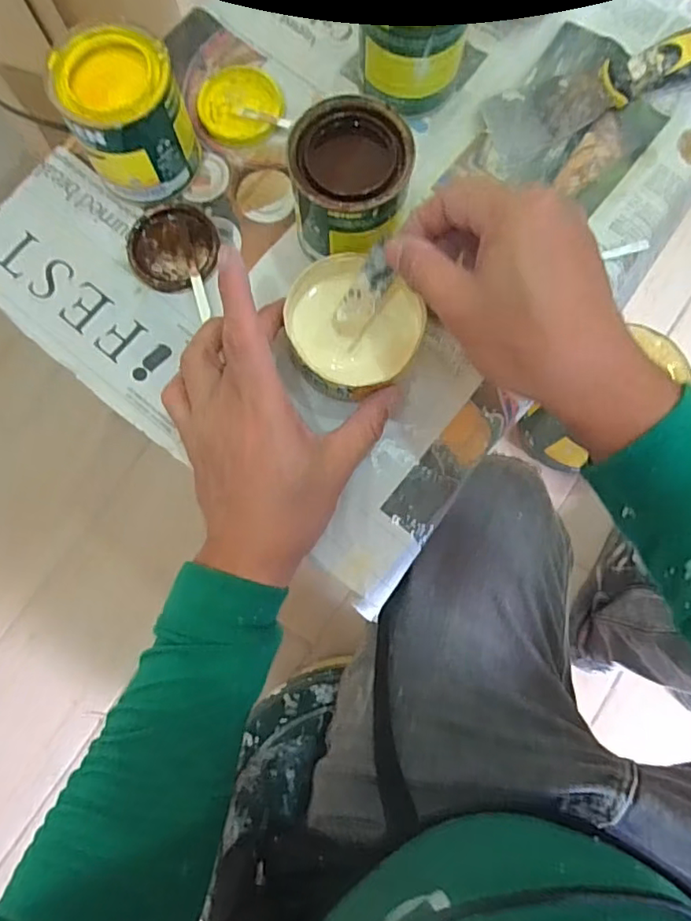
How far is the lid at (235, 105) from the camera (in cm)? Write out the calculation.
Opposite edges: (195, 105), (285, 105)
True size ≈ 6.5 cm
Size in pixels = 285 - 195 = 90 px
Focal length ≈ 580 px
Depth = focal length · true size / size in pixels = 580 · 6.5 / 90 = 41.9 cm
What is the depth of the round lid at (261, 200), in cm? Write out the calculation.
Opposite edges: (235, 197), (294, 197)
True size ≈ 4.1 cm
Size in pixels = 294 - 235 = 59 px
Depth = focal length · true size / size in pixels = 580 · 4.1 / 59 = 40.3 cm
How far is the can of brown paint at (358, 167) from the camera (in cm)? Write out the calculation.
Opposite edges: (351, 94), (351, 253)
True size ≈ 9.8 cm
Size in pixels = 253 - 94 = 159 px
Depth = focal length · true size / size in pixels = 580 · 9.8 / 159 = 35.7 cm
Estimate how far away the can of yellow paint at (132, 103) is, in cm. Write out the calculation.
Opposite edges: (92, 26), (152, 204)
True size ≈ 12.1 cm
Size in pixels = √((152 - 92)² + (204 - 26)²) = 188 px
Depth = focal length · true size / size in pixels = 580 · 12.1 / 188 = 37.3 cm
